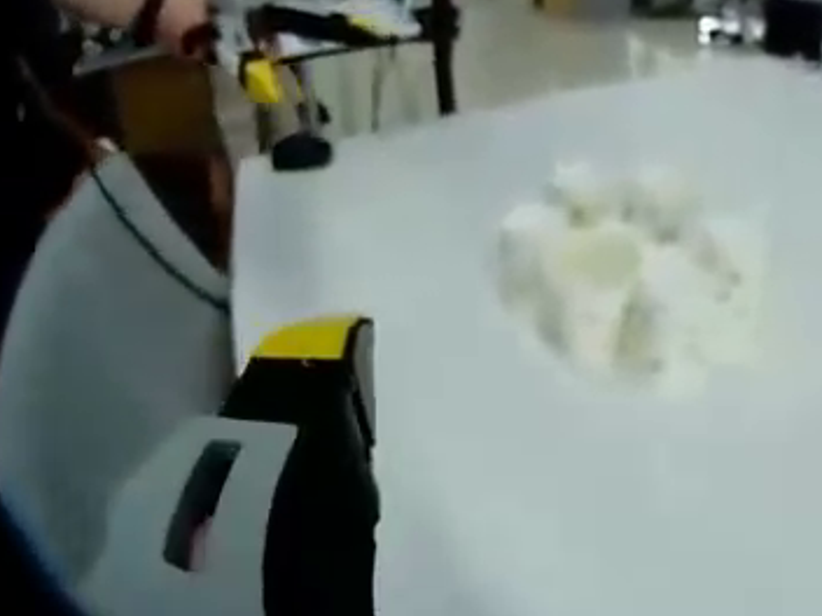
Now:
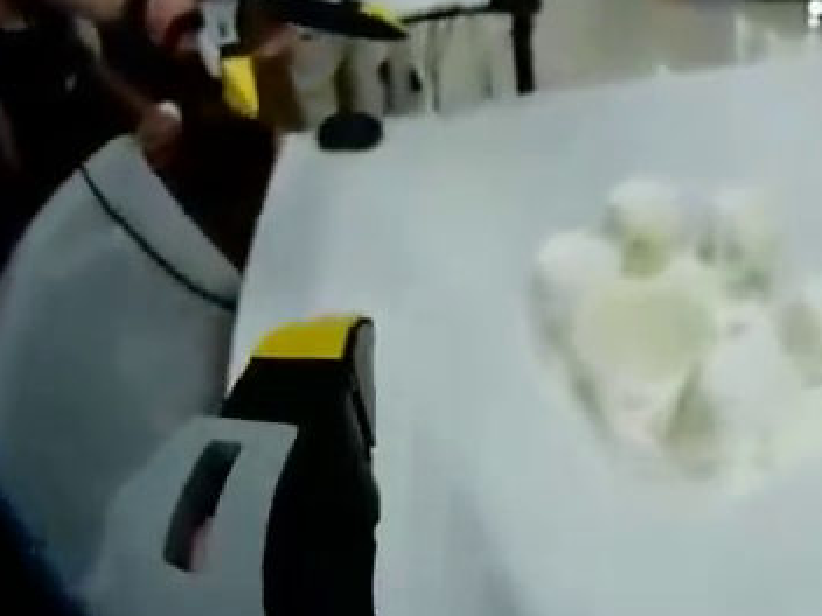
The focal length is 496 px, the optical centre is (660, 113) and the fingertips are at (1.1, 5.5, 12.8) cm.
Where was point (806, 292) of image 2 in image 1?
[730, 257]
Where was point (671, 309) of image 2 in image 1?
[613, 281]
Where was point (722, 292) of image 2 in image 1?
[656, 262]
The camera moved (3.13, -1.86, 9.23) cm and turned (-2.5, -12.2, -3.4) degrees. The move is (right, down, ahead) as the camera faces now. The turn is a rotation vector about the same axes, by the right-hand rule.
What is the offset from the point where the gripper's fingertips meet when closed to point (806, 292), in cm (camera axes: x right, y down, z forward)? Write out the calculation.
In image 1: (730, 257)
Lens distortion: too large to triangulate
Depth: about 26.0 cm
Right of the camera: about 8.3 cm
Down from the camera: about 10.2 cm
Offset = (right, down, depth) - fingertips = (8.3, 10.2, 26.0) - (1.1, 5.5, 12.8) = (7.2, 4.7, 13.2) cm
Is that point where the fingertips would close? no
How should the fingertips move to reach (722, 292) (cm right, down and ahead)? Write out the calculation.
In image 1: (656, 262)
Lens distortion: too large to triangulate
Depth: about 29.3 cm
Right of the camera: about 3.9 cm
Down from the camera: about 11.2 cm
Offset = (right, down, depth) - fingertips = (3.9, 11.2, 29.3) - (1.1, 5.5, 12.8) = (2.8, 5.7, 16.5) cm
Is that point where the fingertips would close? no
